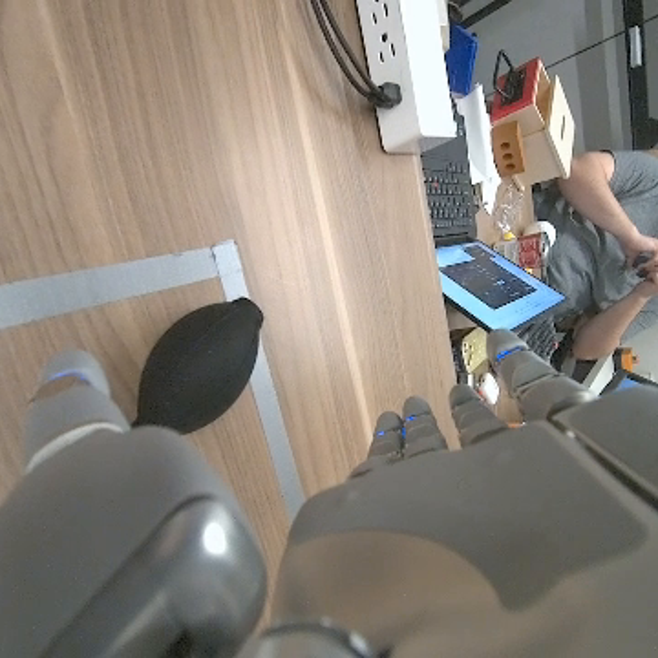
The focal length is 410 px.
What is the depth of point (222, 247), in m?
0.27
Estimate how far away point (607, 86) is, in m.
1.52
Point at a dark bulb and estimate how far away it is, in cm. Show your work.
Location: (198, 362)
Edge pixels: (150, 354), (251, 372)
Size in pixels = √((251 − 150)² + (372 − 354)²) = 103 px
True size ≈ 5.4 cm
Distance = focal length × true size ÷ size in pixels = 410 × 5.4 ÷ 103 = 21.5 cm
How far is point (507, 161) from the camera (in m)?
0.88
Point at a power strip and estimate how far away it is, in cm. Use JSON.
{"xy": [408, 66], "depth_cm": 35.8}
